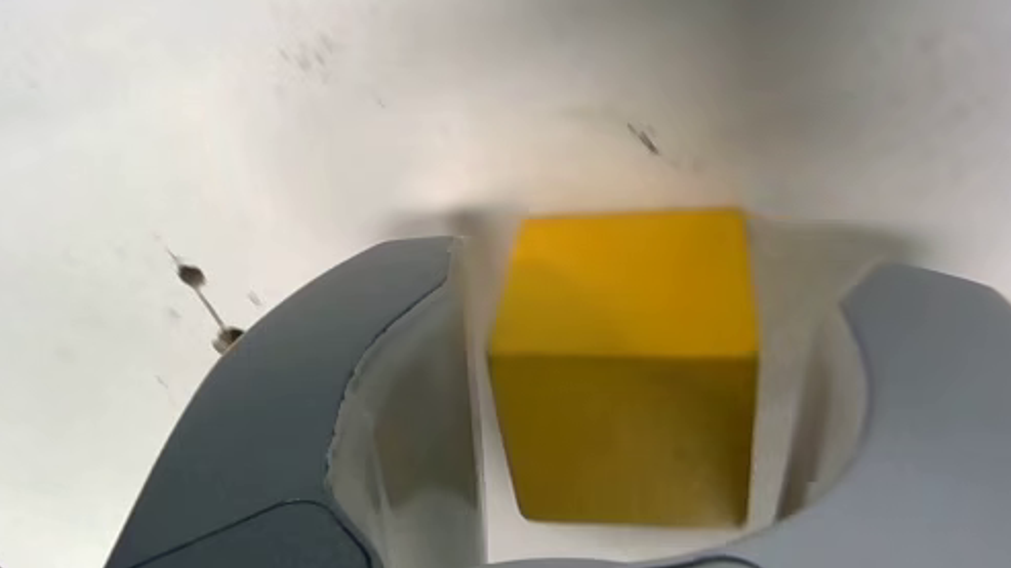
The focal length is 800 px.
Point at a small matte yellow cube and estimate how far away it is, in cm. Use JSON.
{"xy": [624, 337], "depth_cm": 11.4}
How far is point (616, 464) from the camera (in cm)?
12.3
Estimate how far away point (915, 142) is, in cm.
12.8
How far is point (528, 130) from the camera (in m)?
0.14
